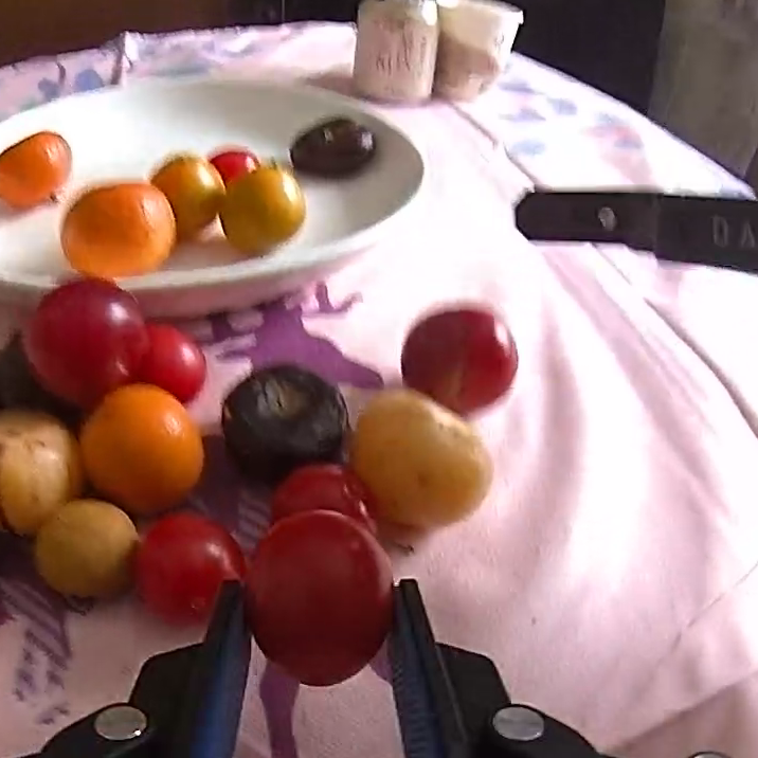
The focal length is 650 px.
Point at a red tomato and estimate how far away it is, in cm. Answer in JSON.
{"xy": [322, 601], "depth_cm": 10.8}
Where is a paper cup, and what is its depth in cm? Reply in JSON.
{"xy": [481, 28], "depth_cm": 42.1}
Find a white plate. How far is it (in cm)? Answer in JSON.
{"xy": [122, 132], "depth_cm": 36.2}
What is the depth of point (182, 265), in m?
0.270
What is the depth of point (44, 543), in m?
0.163
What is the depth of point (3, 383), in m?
0.195
